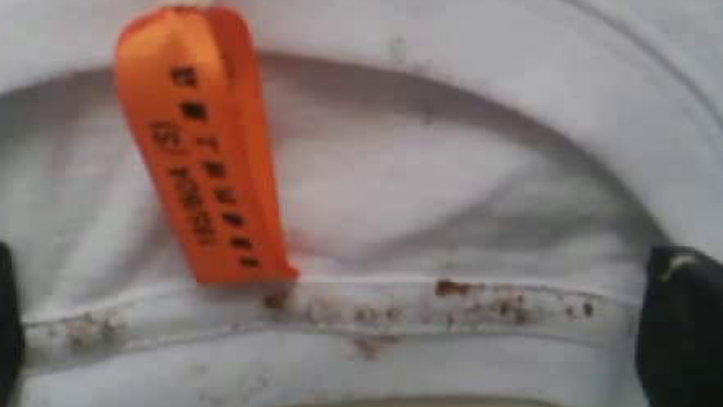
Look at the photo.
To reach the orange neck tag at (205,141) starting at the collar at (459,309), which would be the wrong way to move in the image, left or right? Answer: right
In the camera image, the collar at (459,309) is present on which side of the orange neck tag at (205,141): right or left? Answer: right
